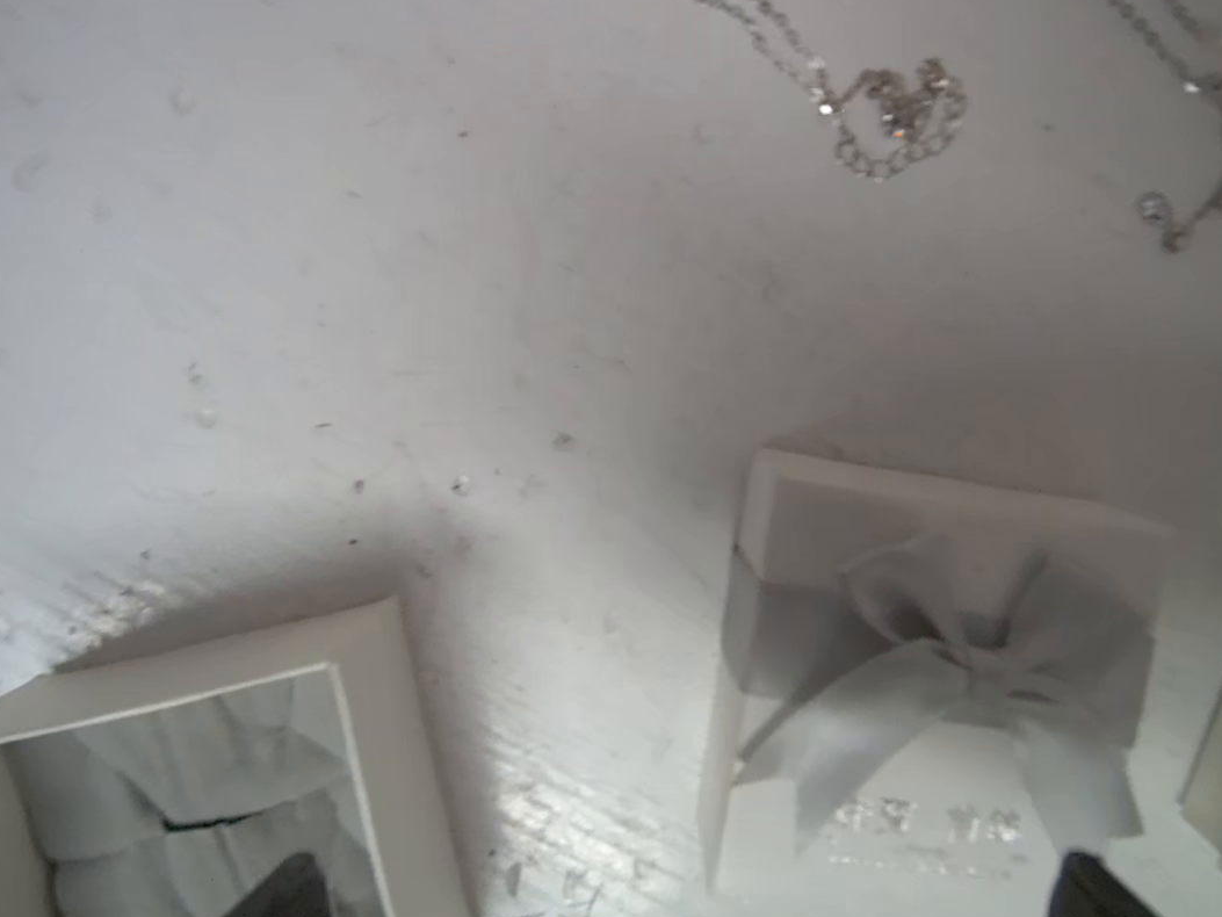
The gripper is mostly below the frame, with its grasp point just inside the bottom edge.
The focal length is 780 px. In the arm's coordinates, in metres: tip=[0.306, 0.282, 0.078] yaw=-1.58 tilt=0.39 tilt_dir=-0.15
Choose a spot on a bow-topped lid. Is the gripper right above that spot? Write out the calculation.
Bow-topped lid: at (933, 654)
Where the gripper would land: (677, 686)
Offset right in the image ≈ 0.042 m
Offset up in the image ≈ 0.016 m
Image right, in the arm's axes = (cos(yaw), sin(yaw)) = (cos(-1.58), sin(-1.58)) = (-0.009, -1.000)
Image up, in the arm's axes = (-sin(yaw), cos(yaw)) = (1.000, -0.009)
Move = offset right × image right + offset up × image up = 0.042 × (-0.009, -1.000) + 0.016 × (1.000, -0.009) = (0.016, -0.042) m
Goal = tip + move = (0.306, 0.282) + (0.016, -0.042) = (0.322, 0.240) m
Length of the move = √(0.016² + (-0.042)²) = 0.045 m
Lined up (within 0.02 m)? 0.045 ≥ 0.02, so no
